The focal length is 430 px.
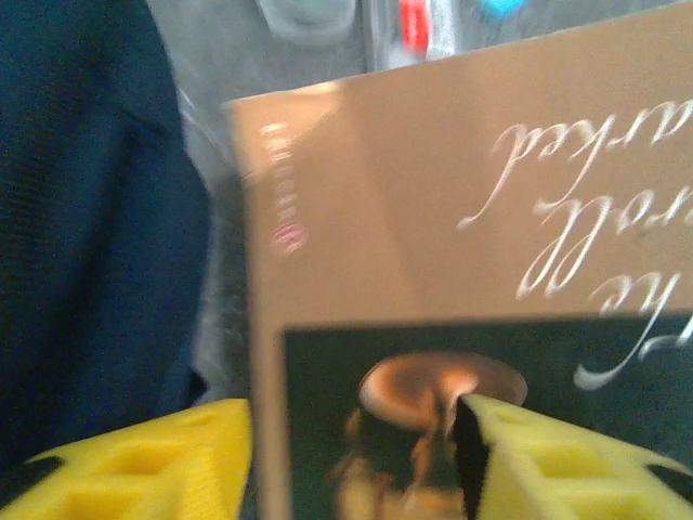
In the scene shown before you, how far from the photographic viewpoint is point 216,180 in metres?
0.15

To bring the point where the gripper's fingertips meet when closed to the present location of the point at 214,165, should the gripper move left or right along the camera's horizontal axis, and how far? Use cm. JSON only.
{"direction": "left", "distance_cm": 4.7}

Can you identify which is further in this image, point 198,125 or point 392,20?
point 392,20

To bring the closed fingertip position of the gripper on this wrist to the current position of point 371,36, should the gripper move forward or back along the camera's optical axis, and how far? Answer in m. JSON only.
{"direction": "forward", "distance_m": 0.087}

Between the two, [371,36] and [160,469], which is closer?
[160,469]

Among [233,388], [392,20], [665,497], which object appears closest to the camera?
[665,497]

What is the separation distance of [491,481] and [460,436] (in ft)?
0.06

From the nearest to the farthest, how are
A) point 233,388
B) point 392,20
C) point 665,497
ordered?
point 665,497, point 233,388, point 392,20

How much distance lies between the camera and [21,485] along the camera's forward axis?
61 mm

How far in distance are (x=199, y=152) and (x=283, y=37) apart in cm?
6.2

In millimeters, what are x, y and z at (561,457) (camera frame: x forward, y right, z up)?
(70, 37, -33)

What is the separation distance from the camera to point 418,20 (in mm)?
181

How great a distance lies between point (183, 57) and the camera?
0.15 metres

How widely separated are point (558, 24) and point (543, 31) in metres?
0.02

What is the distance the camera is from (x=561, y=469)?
71mm

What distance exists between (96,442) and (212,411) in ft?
0.07

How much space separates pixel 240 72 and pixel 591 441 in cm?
16.1

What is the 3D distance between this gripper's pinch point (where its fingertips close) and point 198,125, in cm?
11.7

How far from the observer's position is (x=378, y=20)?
17.8 cm

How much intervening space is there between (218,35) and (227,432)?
14.5cm

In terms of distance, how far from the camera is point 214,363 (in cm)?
14.6

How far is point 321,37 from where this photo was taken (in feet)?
0.57

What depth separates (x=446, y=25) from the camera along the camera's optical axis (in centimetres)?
18.8

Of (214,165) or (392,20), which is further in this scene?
(392,20)

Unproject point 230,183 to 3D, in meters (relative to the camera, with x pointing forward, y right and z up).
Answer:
(0.157, -0.041, 0.029)

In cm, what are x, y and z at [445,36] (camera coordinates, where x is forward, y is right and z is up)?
(18.8, 4.6, 10.0)

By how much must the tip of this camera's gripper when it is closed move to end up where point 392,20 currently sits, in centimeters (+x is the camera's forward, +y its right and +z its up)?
(8.5, 2.0, 13.6)
